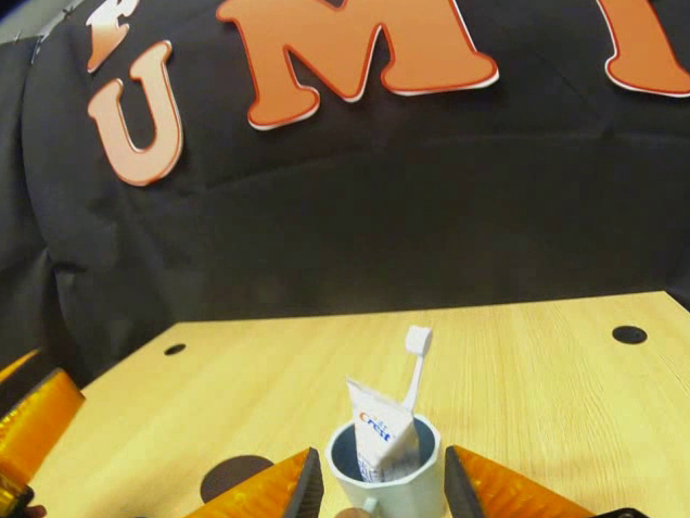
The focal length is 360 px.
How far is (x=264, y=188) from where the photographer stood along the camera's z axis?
555 millimetres

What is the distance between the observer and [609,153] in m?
0.361

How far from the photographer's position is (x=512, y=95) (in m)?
0.375

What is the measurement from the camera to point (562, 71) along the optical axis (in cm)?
32.9

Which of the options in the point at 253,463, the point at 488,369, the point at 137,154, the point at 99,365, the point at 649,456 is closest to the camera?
the point at 649,456

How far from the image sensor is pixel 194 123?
1.718 feet

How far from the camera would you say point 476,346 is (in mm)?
419

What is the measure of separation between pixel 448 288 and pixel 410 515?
1.428 feet

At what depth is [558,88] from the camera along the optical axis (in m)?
0.346

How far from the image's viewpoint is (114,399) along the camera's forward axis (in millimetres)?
462

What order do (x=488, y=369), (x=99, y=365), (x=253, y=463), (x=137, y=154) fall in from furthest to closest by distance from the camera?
(x=99, y=365), (x=137, y=154), (x=488, y=369), (x=253, y=463)

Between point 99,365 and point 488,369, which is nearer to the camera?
point 488,369

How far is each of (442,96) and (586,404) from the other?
17.56 inches

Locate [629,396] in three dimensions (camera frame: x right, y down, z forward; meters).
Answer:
(0.272, 0.139, 0.223)

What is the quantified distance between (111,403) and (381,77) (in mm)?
706

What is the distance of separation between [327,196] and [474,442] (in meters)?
0.431

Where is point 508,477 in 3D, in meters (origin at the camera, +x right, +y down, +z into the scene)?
(0.059, 0.088, 0.092)

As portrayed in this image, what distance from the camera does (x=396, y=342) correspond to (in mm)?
489

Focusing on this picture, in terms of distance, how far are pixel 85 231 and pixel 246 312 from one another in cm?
47.8

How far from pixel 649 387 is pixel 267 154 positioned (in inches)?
24.25

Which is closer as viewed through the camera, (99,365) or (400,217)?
(400,217)

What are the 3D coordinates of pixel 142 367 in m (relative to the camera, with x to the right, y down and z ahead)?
(-0.417, 0.229, 0.585)

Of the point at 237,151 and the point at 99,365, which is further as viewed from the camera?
the point at 99,365
